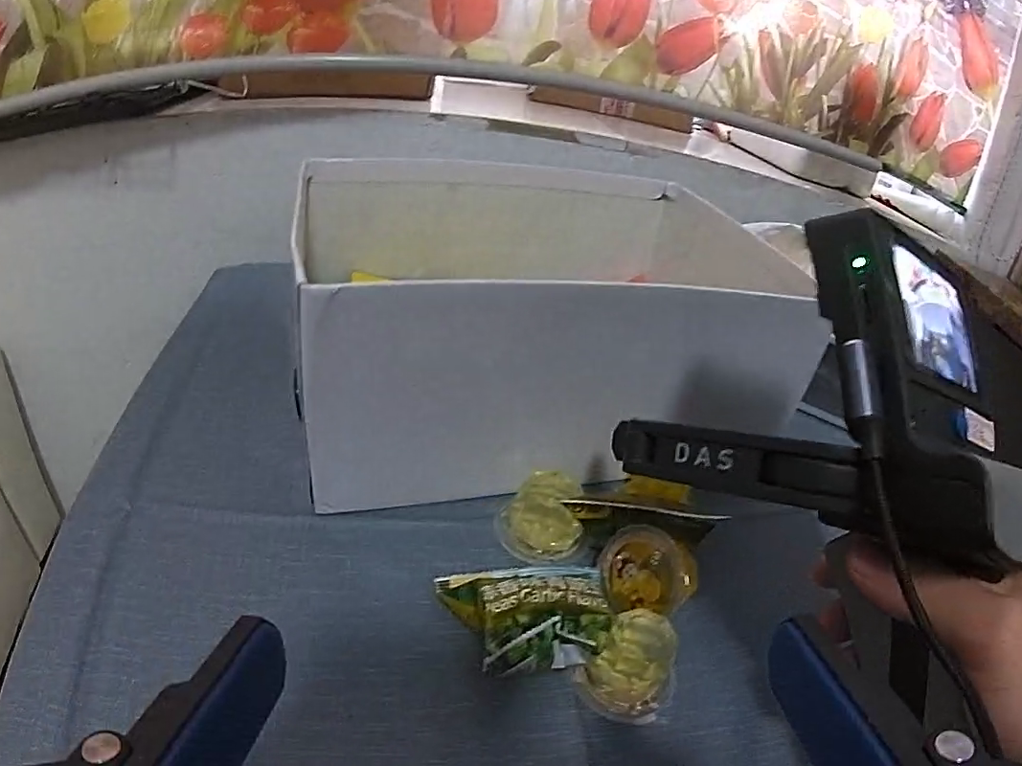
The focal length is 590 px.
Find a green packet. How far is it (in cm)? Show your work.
Position in the image: (538, 615)
Edge pixels: (518, 568), (532, 670)
Apparent size = √((532 − 518)² + (670 − 568)²) = 103 px
Physical size ≈ 4.1 cm
Distance from the camera = focal length × physical size / apparent size = 590 × 4.1 / 103 = 23.5 cm
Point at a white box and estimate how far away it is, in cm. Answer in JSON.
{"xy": [511, 338], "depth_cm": 23.9}
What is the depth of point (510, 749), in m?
0.20
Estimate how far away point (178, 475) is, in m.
0.27
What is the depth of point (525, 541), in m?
0.28
